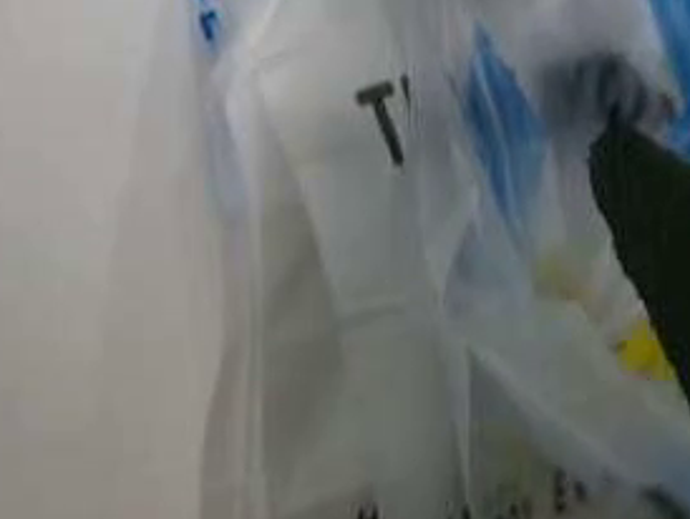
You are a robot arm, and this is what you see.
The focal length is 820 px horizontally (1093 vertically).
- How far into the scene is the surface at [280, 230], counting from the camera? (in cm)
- approx. 36.3 centimeters
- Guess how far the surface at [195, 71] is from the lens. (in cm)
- approx. 41.7 centimeters
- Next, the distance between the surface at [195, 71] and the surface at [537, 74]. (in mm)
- approx. 187 millimeters
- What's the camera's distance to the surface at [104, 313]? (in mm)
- approx. 415 millimeters
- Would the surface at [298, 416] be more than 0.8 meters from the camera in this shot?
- no
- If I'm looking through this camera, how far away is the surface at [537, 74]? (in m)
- approx. 0.464 meters
